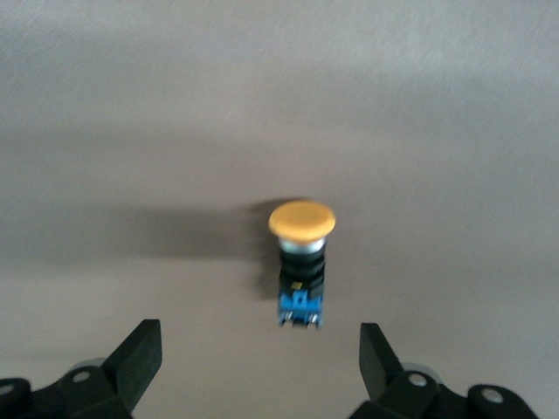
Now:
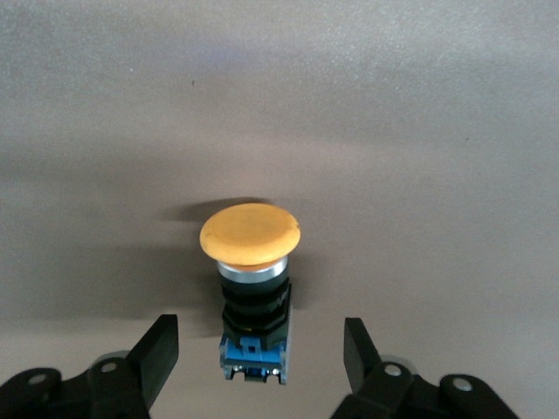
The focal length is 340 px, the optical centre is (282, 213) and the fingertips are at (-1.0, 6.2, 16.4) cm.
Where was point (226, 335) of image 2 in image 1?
[282, 290]
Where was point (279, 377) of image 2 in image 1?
[317, 323]
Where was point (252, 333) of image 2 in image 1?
[301, 289]
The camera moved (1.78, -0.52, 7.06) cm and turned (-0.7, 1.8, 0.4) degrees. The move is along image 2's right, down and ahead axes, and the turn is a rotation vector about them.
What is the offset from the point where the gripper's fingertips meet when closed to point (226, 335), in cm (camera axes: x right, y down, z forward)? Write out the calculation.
Same point in image 1: (282, 290)
Lens distortion: small
Without the rotation = (282, 290) rotated by (0.7, -1.8, -0.4) degrees = (272, 286)
Shift in y = 286 - 335 = -49 px
Pixels from centre = 286 - 213 = 73 px
Depth = (focal length × move down - pixels from centre × move ahead) / shift = (340 × (-0.52) - 73 × 7.06) / (-49) = (-176.8 - 515.38) / (-49) = -692.18 / (-49) = 14.1 cm
Right of the camera = (x - centre x) × depth / focal length = (226 - 282) × 14.1 / 340 = -2.3 cm
Down from the camera = (y - centre y) × depth / focal length = (335 - 213) × 14.1 / 340 = 5.1 cm
From the fingertips = (right, down, depth) - fingertips = (-2.3, 5.1, 14.1) - (-1.0, 6.2, 16.4) = (-1.3, -1.1, -2.3) cm
If I closed now, would that point be between the fingertips? maybe
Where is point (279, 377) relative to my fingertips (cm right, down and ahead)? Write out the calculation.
Same point in image 1: (317, 323)
Lens distortion: small
Without the rotation = (317, 323) rotated by (0.7, -1.8, -0.4) degrees = (307, 318)
Shift in y = 318 - 377 = -59 px
Pixels from centre = 318 - 213 = 105 px
Depth = (focal length × move down - pixels from centre × move ahead) / shift = (340 × (-0.52) - 105 × 7.06) / (-59) = (-176.8 - 741.3) / (-59) = -918.1 / (-59) = 15.6 cm
Right of the camera = (x - centre x) × depth / focal length = (279 - 282) × 15.6 / 340 = -0.1 cm
Down from the camera = (y - centre y) × depth / focal length = (377 - 213) × 15.6 / 340 = 7.5 cm
From the fingertips = (right, down, depth) - fingertips = (-0.1, 7.5, 15.6) - (-1.0, 6.2, 16.4) = (0.9, 1.3, -0.8) cm
If I closed now, would that point be between the fingertips? maybe
